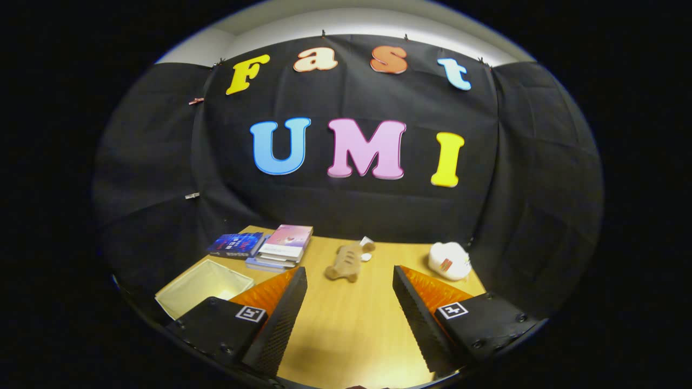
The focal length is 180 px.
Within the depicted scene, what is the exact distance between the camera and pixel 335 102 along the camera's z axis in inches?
26.80

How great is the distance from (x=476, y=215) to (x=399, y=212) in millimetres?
471

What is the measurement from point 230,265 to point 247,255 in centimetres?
12.3

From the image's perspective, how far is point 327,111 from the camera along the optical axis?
696mm

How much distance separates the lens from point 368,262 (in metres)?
0.648

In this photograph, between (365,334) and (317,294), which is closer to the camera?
(365,334)

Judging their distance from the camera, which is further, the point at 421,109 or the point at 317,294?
the point at 421,109

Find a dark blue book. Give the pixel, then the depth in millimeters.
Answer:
(237, 243), 622 millimeters

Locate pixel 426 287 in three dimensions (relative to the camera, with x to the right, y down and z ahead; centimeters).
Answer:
(5.2, 6.8, 10.0)

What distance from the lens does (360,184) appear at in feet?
2.623

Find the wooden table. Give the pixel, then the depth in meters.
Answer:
(351, 323), 0.363 meters

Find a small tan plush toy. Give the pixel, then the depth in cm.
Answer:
(346,260), 57.4 cm

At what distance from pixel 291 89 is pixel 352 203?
0.718 m

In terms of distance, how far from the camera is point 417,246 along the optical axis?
739 mm

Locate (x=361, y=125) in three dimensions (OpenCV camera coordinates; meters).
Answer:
(0.049, -0.385, 0.711)

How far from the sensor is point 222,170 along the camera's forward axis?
830 millimetres

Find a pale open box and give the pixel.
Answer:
(203, 283)

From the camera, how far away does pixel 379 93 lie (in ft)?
2.151

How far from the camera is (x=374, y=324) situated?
1.175 feet

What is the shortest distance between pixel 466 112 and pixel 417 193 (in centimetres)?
57.5
